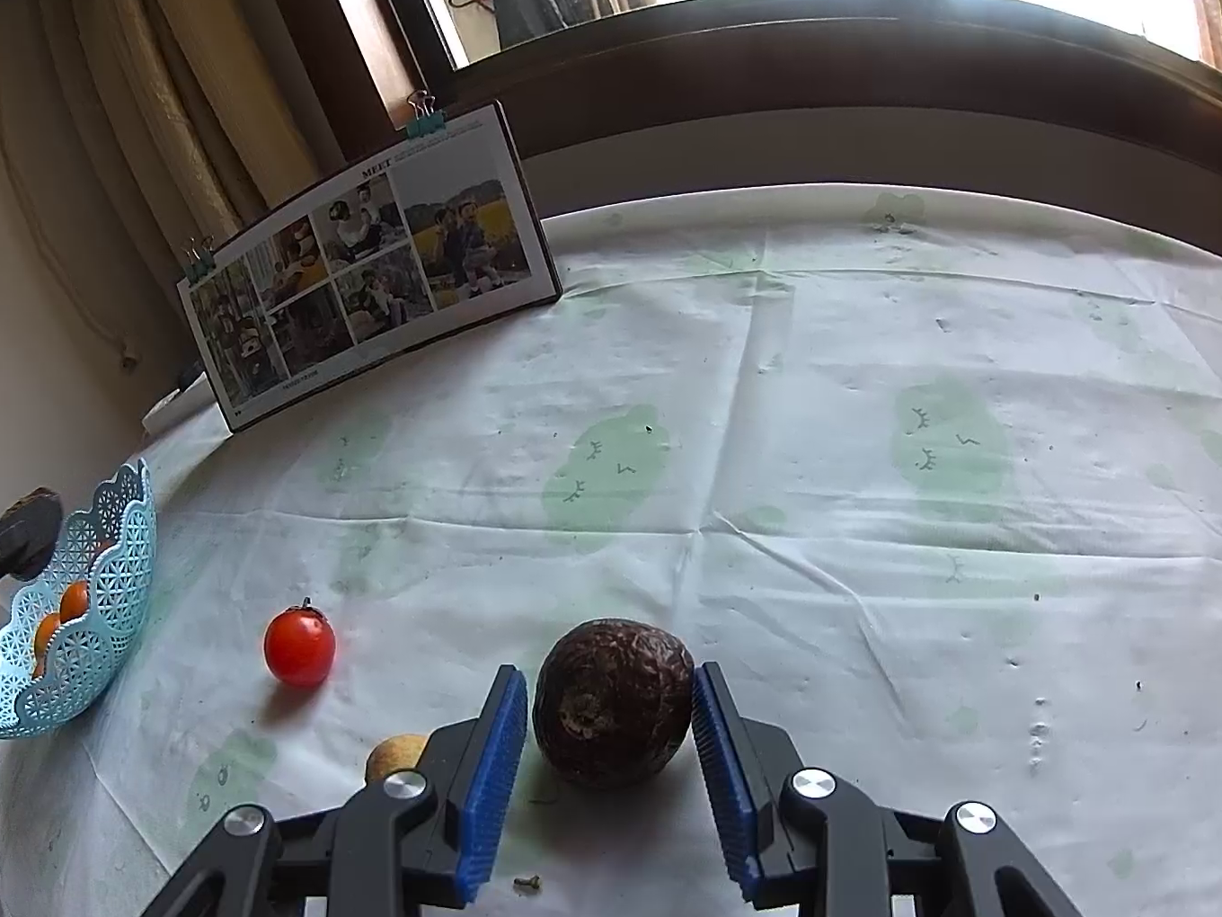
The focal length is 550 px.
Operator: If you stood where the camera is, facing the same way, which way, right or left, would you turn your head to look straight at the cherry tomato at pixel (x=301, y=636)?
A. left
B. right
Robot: A
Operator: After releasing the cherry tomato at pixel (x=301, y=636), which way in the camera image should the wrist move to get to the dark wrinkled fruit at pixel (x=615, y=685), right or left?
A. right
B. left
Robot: A
